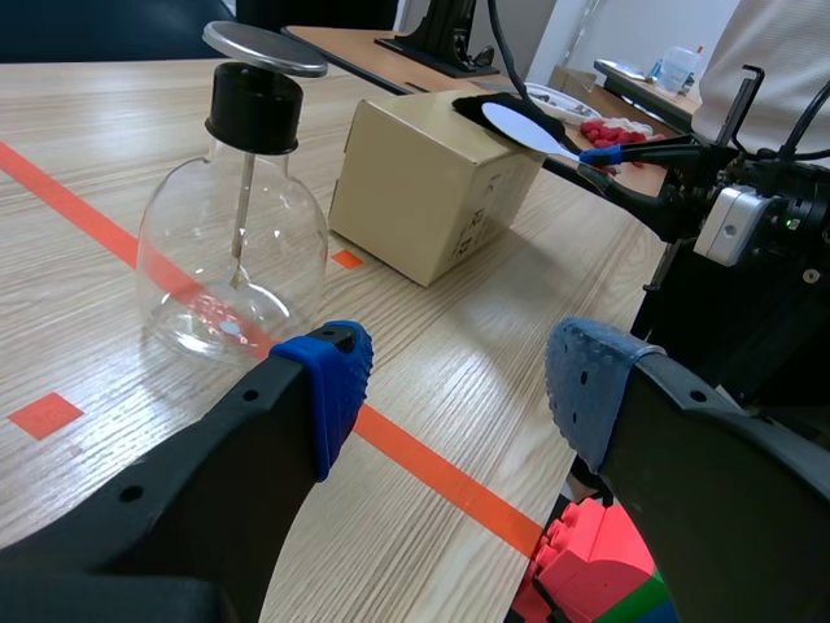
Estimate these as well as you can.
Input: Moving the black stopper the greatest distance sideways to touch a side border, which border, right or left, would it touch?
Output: right
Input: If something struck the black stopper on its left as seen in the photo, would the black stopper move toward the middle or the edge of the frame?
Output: the middle
